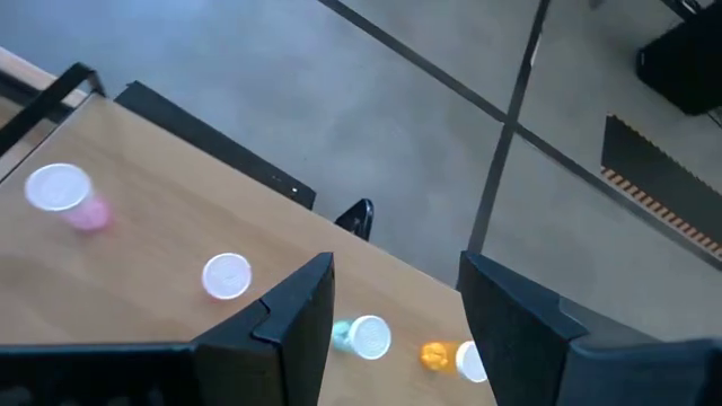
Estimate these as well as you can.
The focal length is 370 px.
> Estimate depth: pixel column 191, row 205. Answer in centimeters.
Somewhere near 27 centimeters.
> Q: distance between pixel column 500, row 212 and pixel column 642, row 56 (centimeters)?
I'd say 208 centimeters.
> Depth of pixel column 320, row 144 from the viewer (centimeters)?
Around 145 centimeters.
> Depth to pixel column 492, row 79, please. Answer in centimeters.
Somewhere near 202 centimeters.
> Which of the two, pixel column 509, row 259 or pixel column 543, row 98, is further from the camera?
Farther: pixel column 543, row 98
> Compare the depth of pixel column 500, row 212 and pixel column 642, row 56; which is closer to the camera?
That would be pixel column 500, row 212.
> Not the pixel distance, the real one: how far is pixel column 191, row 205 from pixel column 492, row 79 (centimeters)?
About 205 centimeters apart.
